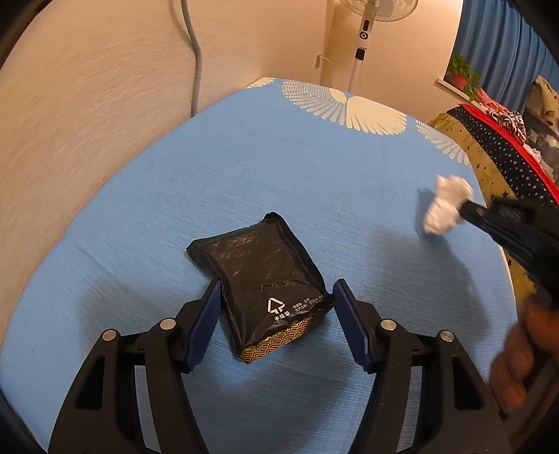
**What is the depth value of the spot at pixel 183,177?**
0.178 m

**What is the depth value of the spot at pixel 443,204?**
0.162 m

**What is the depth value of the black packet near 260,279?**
0.117 m

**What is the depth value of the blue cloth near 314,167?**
0.210 m

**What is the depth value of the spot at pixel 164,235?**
0.139 m

